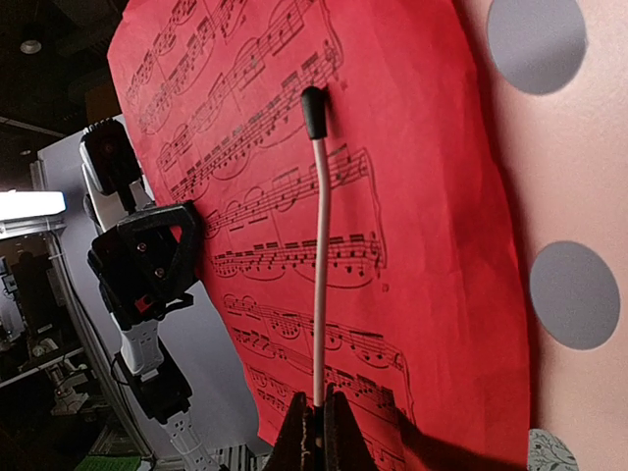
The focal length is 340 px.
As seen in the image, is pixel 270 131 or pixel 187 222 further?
pixel 187 222

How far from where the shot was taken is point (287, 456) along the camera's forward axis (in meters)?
0.061

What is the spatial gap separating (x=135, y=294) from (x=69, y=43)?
2795 millimetres

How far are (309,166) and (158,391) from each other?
54.7cm

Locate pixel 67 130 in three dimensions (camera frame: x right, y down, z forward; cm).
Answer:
(-233.1, -96.0, 244.1)

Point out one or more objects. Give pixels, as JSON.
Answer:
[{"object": "red sheet", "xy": [412, 245]}]

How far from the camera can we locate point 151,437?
754 millimetres

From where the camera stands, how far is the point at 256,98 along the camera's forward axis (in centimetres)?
9.6

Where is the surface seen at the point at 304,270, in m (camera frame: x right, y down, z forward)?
(-0.004, 0.012, 0.108)

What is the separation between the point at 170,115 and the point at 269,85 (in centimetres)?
8.1

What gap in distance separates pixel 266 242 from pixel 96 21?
284.1cm

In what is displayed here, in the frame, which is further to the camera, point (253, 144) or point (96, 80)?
point (96, 80)

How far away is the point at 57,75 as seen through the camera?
1.972m

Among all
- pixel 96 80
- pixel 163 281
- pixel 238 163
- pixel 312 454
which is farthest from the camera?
pixel 96 80

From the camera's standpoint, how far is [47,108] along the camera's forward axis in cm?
211.2

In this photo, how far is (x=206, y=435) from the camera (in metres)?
0.794

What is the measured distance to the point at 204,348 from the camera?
2.513 ft

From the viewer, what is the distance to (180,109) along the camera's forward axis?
0.445ft
